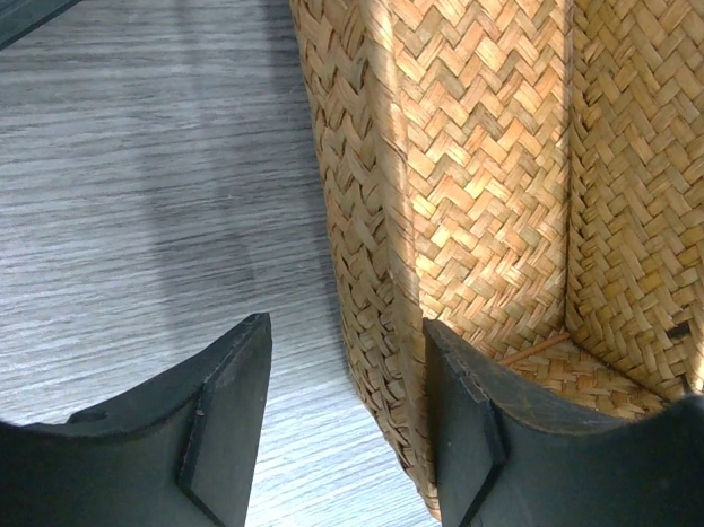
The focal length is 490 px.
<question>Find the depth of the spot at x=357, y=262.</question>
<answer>It's about 13.9 cm away.</answer>
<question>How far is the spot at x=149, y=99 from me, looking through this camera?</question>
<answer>I'd estimate 12.9 cm.</answer>
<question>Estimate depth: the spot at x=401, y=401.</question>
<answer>Its depth is about 13.6 cm.</answer>
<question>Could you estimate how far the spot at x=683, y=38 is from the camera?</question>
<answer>Roughly 13.8 cm.</answer>
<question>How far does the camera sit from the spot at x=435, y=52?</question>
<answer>Looks like 15.5 cm.</answer>
